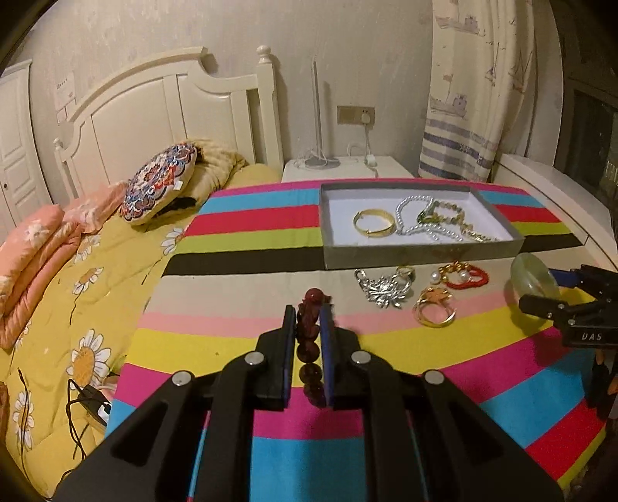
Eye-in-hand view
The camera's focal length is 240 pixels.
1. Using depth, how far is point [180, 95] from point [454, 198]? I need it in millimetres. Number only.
1129
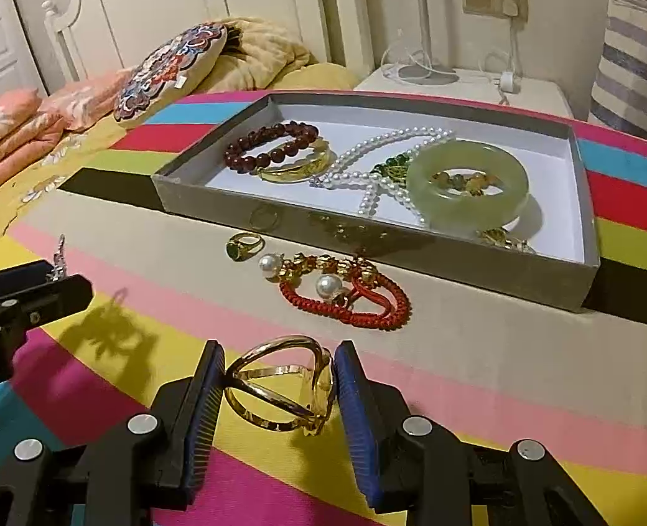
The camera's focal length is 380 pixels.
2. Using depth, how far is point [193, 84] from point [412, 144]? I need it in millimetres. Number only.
693
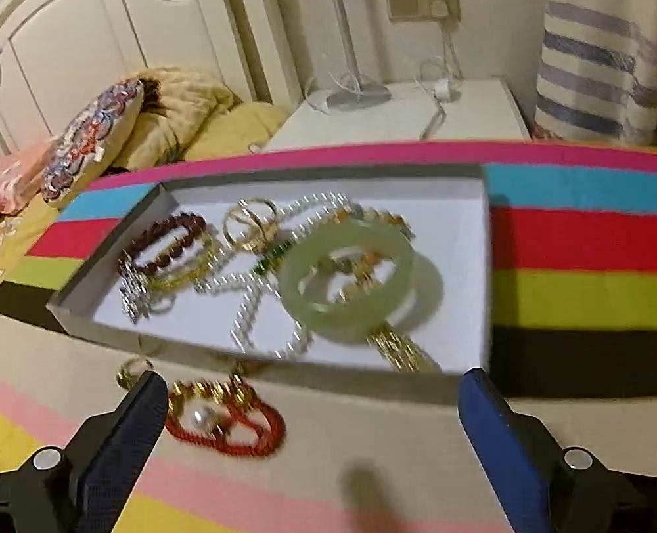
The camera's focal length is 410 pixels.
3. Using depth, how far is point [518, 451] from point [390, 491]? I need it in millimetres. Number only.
97
